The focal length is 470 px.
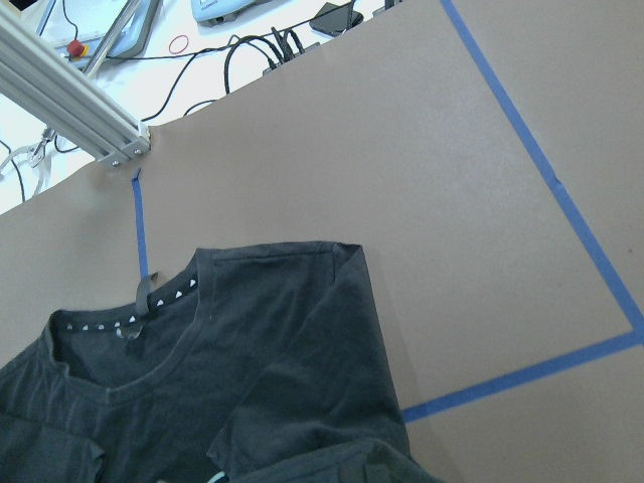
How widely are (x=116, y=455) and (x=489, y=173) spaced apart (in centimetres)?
41.9

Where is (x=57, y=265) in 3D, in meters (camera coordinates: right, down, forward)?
(-0.316, 0.030, 0.554)

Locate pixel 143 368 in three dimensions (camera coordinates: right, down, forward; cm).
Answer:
(-17.4, 12.4, 44.9)

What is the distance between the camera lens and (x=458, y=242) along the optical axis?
389 mm

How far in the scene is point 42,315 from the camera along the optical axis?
1.742 ft

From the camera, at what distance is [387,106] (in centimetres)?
46.9

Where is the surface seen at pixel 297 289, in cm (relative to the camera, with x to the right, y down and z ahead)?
(-2.3, 4.4, 41.8)

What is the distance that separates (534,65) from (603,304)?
0.226m

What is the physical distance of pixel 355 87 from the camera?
0.493 metres

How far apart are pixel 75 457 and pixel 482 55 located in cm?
54.5

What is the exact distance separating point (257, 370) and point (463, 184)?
24.3cm

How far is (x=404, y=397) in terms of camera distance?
35.7 cm

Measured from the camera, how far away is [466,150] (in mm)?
419

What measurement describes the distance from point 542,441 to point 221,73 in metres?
0.664

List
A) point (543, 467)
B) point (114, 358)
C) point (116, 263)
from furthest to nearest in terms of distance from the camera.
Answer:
point (116, 263) > point (114, 358) > point (543, 467)

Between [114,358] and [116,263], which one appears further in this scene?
[116,263]

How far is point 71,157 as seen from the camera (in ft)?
2.617

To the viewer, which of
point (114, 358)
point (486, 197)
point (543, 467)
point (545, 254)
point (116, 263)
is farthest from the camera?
point (116, 263)

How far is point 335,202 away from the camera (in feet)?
1.468

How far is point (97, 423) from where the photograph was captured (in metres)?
0.443

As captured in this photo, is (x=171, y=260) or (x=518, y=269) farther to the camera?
(x=171, y=260)

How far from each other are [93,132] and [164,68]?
334 mm

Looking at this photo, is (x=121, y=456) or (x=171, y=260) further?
(x=171, y=260)
